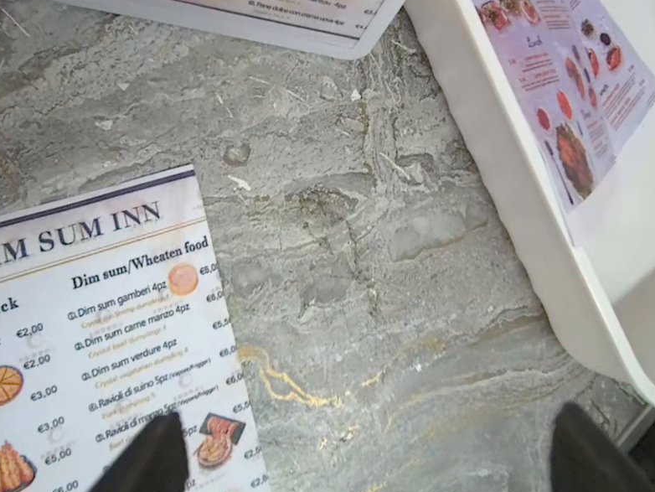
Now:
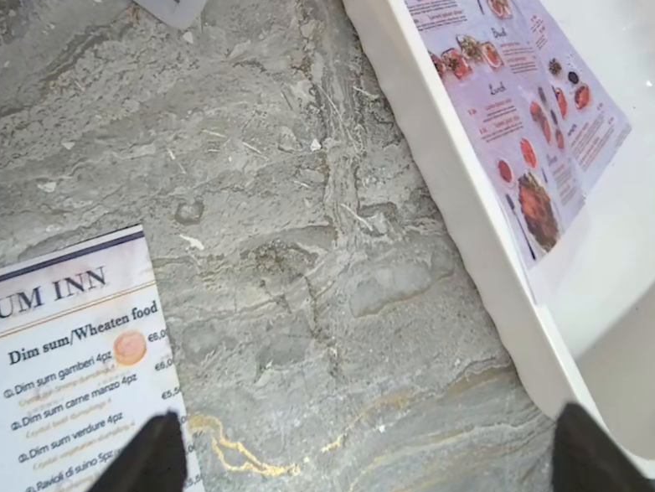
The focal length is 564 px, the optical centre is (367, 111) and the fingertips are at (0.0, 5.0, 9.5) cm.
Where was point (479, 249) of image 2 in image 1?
[516, 196]
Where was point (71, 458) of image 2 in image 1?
[129, 379]
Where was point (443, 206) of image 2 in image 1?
[479, 157]
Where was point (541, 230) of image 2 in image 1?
[578, 178]
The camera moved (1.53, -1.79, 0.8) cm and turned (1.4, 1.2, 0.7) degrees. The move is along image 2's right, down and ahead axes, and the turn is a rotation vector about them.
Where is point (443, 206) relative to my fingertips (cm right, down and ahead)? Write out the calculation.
Match in image 1: (479, 157)
Lens distortion: small, but non-square pixels can throw off triangulation
Depth ~ 31.6 cm
Right of the camera ~ 4.3 cm
Down from the camera ~ 5.0 cm
From the fingertips = (right, down, depth) - fingertips = (4.3, 5.0, 31.6) - (0.0, 5.0, 9.5) = (4.3, 0.0, 22.1) cm
Would closing now pinch that exact spot? no
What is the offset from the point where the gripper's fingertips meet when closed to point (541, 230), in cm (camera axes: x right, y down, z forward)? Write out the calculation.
Match in image 1: (578, 178)
Lens distortion: small, but non-square pixels can throw off triangulation
Depth ~ 33.5 cm
Right of the camera ~ 10.4 cm
Down from the camera ~ 6.6 cm
From the fingertips = (right, down, depth) - fingertips = (10.4, 6.6, 33.5) - (0.0, 5.0, 9.5) = (10.4, 1.6, 24.0) cm
Would closing now pinch that exact spot? no
